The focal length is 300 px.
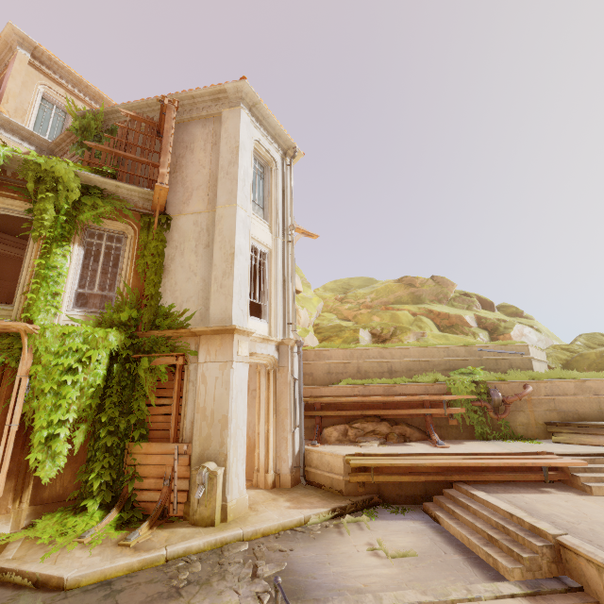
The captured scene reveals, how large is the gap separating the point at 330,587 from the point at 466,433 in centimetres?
798

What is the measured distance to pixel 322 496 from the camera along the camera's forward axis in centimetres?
834

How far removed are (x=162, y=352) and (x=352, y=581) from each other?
659cm

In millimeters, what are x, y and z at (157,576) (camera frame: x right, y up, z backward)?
(-2440, -4617, -5086)

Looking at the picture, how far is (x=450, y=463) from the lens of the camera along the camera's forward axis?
24.9ft

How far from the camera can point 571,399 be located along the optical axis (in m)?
10.5

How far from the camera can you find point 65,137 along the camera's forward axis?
12047mm

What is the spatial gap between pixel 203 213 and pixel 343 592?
31.7ft

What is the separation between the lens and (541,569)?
4.98m

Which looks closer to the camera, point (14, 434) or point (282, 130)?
point (14, 434)

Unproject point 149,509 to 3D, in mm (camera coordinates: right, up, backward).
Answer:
(-3681, -5003, -7293)

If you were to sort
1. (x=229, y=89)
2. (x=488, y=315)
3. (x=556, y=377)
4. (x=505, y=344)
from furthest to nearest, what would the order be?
(x=488, y=315), (x=505, y=344), (x=556, y=377), (x=229, y=89)

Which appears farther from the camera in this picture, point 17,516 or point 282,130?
point 282,130

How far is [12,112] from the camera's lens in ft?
38.9

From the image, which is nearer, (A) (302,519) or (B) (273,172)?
(A) (302,519)

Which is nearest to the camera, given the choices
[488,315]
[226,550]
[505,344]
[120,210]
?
[226,550]

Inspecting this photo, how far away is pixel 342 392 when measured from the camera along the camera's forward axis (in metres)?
11.8

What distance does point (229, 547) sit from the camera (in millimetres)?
6023

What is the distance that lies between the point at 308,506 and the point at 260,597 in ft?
10.8

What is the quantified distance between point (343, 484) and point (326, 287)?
2431 centimetres

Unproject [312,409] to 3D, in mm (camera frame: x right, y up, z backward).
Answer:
(425, -4190, -11812)

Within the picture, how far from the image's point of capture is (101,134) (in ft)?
36.2

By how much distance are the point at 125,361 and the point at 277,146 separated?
32.2 feet
